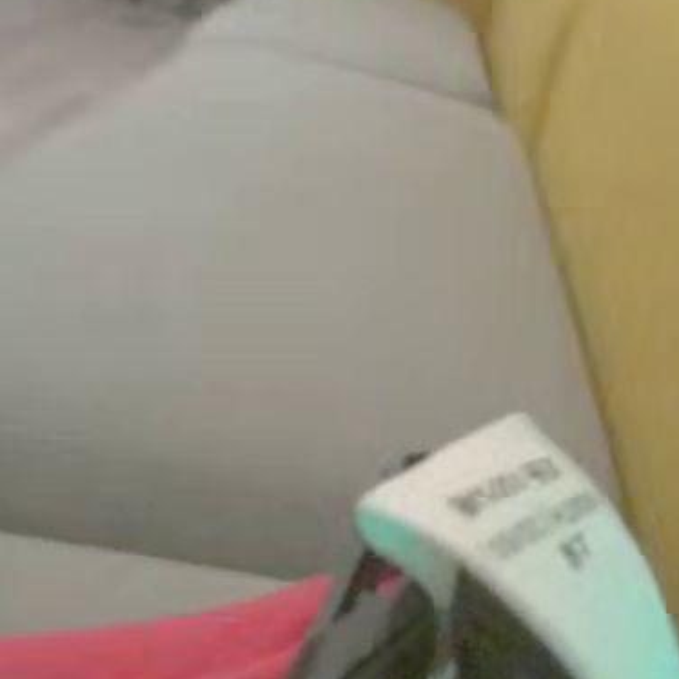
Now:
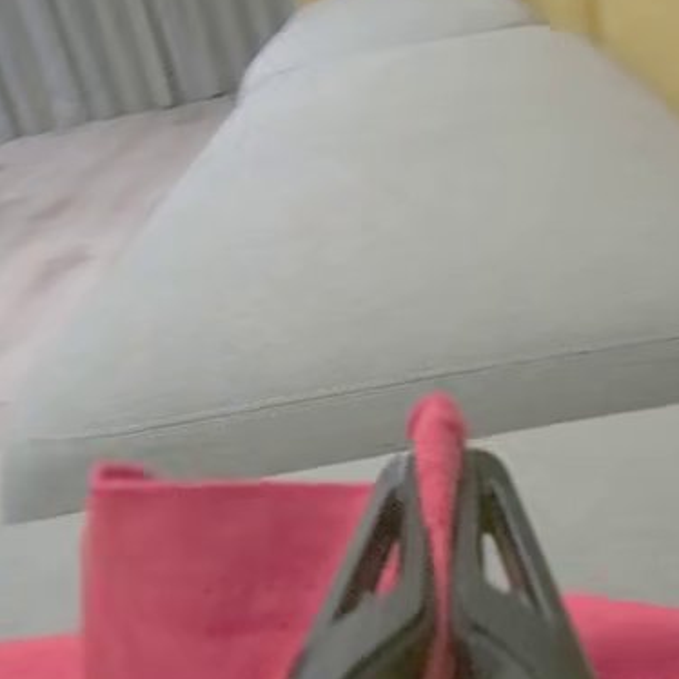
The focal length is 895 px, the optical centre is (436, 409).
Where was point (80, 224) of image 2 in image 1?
out of view
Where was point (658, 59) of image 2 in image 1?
[568, 197]
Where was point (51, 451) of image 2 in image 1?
out of view
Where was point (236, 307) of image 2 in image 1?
[42, 313]
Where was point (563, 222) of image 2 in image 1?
[393, 351]
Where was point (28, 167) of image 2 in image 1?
out of view
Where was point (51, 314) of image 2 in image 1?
out of view
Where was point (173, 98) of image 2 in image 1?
out of view
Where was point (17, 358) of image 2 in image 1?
out of view
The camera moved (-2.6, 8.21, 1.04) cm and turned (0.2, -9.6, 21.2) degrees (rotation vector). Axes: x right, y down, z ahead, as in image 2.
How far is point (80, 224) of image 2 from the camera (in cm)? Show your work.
Match in image 1: out of view, so can't triangulate
Estimated depth ≈ 215.0 cm
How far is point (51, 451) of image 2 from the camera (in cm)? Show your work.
Match in image 1: out of view, so can't triangulate
Estimated depth ≈ 52.6 cm
